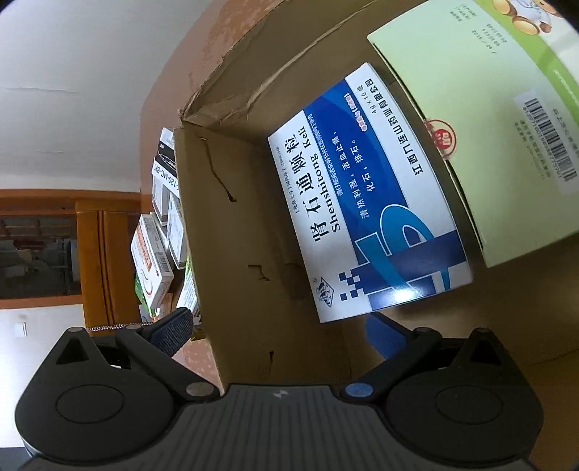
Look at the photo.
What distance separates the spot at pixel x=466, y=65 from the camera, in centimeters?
7.8 cm

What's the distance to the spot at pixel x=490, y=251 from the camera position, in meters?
0.083 m

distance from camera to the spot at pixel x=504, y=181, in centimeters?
7.6 cm

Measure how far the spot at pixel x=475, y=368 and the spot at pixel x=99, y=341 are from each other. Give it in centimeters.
12.1 cm

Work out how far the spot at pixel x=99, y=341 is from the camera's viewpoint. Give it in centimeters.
7.6 cm

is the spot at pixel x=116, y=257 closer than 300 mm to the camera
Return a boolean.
False

